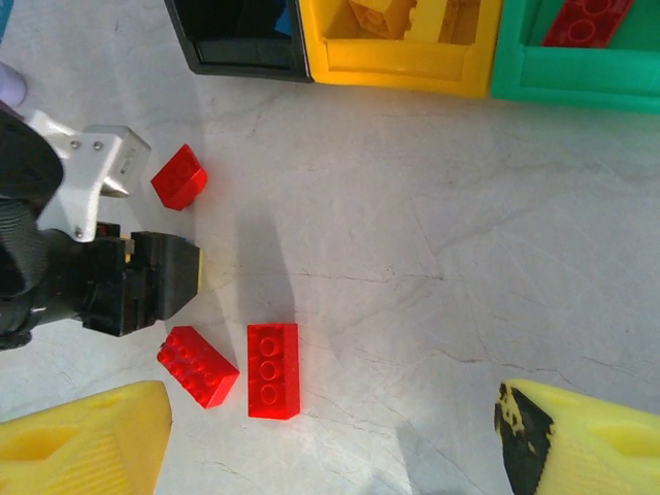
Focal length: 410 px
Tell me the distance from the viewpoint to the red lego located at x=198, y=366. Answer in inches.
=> Approximately 12.1 inches
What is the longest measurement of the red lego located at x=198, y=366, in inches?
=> Approximately 2.5 inches
